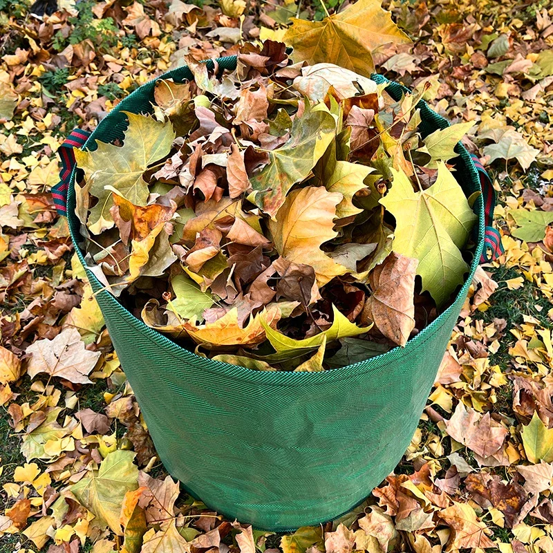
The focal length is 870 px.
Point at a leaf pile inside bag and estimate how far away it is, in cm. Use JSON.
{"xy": [278, 215], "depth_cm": 118.0}
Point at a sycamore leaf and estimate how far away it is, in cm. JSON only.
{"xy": [431, 229], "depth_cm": 120.5}
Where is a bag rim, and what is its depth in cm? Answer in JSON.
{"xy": [274, 374], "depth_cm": 107.2}
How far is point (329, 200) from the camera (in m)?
1.143
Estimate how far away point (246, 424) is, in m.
1.174
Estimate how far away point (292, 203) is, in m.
1.176
